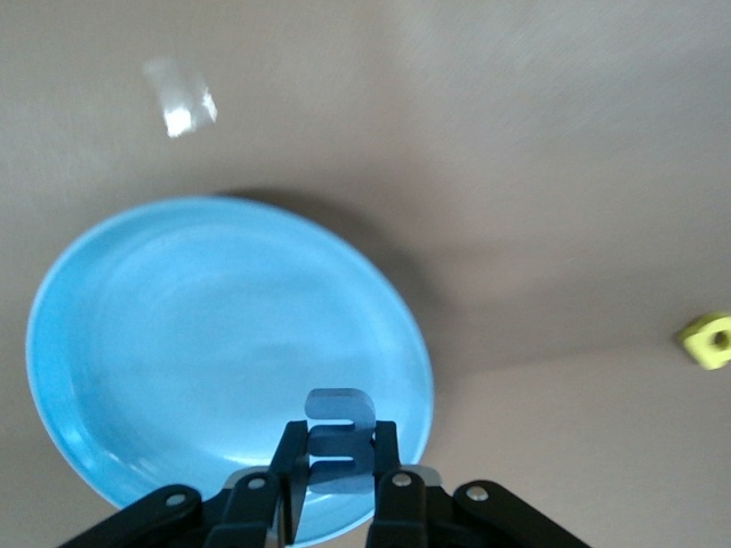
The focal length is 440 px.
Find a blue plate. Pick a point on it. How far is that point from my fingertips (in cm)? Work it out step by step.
Where the fingertips would meet: at (341, 446), depth: about 16.4 cm
Blue plate: at (189, 322), depth: about 22.3 cm
Forward = object depth - fingertip depth = 22.3 - 16.4 = 5.9 cm
Right of the fingertips: about -8.1 cm
Down from the fingertips: about -4.0 cm
Total distance = sqrt(forward^2 + right^2 + down^2) = sqrt(5.9^2 + (-8.1)^2 + (-4.0)^2) = 10.8 cm
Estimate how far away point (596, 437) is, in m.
0.242
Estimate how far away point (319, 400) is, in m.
0.150
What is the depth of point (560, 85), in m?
0.185
